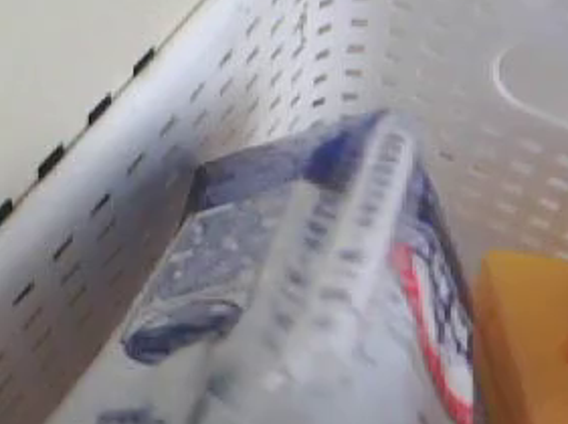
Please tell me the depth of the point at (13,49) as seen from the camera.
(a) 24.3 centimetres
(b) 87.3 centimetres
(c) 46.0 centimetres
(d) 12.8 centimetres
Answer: (d)
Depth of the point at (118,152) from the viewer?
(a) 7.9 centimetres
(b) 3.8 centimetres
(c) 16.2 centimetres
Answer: (c)
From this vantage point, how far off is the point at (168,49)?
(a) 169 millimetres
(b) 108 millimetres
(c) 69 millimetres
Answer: (a)
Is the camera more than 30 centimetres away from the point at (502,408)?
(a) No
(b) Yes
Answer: (a)
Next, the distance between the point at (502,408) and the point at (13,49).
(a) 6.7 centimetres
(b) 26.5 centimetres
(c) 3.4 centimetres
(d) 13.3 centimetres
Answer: (d)
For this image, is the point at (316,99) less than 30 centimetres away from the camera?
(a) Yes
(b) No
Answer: (a)
